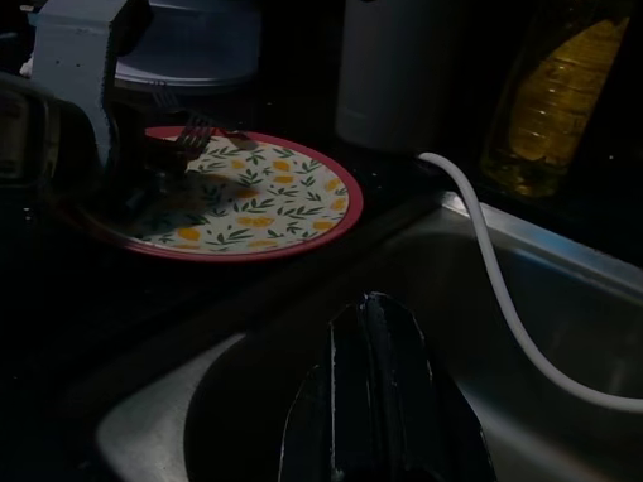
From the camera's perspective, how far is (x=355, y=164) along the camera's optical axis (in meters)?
0.459

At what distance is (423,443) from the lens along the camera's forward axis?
0.224 ft

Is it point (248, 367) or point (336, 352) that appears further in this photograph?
point (248, 367)

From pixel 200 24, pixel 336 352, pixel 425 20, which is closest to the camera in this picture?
pixel 336 352

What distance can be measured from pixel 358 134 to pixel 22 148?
12.26 inches

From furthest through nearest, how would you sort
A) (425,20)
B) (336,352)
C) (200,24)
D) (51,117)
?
(200,24)
(425,20)
(51,117)
(336,352)

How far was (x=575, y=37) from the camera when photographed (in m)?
0.405

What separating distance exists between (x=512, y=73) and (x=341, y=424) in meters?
0.440

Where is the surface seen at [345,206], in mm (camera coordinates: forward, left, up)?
(351, -17, 24)

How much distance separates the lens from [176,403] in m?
0.245

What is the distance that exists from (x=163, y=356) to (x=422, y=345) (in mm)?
205

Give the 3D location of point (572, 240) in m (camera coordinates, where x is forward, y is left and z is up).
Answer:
(0.418, -0.208, 0.001)

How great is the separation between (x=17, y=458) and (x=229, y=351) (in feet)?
0.406

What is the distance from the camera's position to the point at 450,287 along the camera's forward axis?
44.5cm

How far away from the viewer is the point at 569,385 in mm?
393

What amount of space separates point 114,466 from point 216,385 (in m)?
0.095

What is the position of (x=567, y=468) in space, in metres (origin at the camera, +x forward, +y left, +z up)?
(0.431, -0.210, -0.194)

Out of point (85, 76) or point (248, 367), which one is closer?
point (85, 76)

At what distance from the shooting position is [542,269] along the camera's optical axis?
416 mm

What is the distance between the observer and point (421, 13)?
0.419 m

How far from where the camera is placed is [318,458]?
6.9 cm

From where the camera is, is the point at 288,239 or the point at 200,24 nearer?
the point at 288,239
